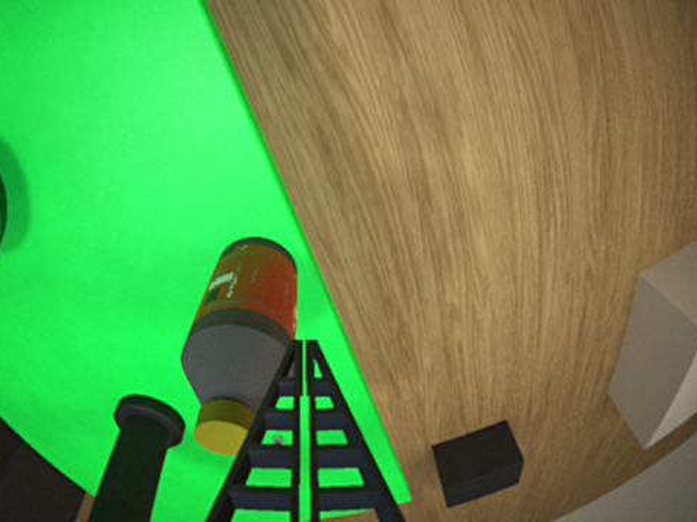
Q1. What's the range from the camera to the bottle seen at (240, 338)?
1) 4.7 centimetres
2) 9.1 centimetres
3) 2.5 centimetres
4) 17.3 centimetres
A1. 4)

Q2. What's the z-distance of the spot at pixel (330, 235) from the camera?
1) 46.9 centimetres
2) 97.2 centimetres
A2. 2)

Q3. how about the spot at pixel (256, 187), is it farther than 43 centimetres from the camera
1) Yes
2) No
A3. 2)

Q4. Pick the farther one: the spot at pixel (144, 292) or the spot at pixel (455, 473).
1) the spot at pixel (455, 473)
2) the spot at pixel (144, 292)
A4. 1)

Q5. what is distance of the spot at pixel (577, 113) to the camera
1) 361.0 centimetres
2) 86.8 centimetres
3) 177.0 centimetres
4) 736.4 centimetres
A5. 2)

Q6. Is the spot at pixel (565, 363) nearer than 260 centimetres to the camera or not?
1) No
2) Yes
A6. 2)

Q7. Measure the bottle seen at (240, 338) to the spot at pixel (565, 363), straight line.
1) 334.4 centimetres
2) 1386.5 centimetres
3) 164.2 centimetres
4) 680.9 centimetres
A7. 3)

